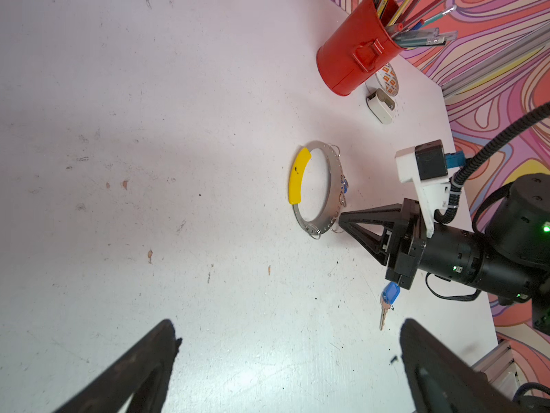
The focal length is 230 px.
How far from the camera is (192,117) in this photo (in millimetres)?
260

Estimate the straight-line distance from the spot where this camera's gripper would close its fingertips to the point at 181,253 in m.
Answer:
0.163

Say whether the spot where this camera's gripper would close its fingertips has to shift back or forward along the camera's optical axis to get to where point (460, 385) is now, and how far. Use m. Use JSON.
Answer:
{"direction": "back", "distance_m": 0.033}

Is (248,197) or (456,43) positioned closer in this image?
(248,197)

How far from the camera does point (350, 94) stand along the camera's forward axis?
43.0 cm

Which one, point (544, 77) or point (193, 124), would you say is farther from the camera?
point (544, 77)

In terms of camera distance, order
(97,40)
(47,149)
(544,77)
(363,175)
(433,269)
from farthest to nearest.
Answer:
(544,77), (363,175), (433,269), (97,40), (47,149)

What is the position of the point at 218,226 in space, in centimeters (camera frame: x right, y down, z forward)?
(-5.9, 2.0, 25.1)

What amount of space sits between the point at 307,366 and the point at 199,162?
9.91 inches

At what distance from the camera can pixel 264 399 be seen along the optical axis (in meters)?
0.240

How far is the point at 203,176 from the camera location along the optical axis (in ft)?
0.832

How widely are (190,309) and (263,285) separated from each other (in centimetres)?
7.8

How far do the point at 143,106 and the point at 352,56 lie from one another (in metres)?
0.298

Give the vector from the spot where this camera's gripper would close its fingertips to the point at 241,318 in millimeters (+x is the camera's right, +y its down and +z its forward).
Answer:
(-38, 60, 150)

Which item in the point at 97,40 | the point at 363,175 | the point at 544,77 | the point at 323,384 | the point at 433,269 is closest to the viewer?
the point at 97,40

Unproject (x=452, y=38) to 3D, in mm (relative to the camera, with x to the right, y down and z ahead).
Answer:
(244, -215, 299)

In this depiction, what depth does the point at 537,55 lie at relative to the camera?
22.75 inches

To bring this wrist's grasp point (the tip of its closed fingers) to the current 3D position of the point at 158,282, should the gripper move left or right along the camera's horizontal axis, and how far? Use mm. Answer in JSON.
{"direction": "left", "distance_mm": 108}

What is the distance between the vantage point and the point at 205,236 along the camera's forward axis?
24.2 cm

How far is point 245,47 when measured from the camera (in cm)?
31.9

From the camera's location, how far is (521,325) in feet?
1.896

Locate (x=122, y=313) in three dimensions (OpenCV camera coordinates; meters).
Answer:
(-0.124, 0.081, 0.197)

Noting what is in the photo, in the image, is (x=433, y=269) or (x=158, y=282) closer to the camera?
(x=158, y=282)

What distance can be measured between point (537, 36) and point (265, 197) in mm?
866

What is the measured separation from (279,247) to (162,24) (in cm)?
27.2

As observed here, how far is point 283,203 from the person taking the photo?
0.300 m

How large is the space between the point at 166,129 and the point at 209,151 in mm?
46
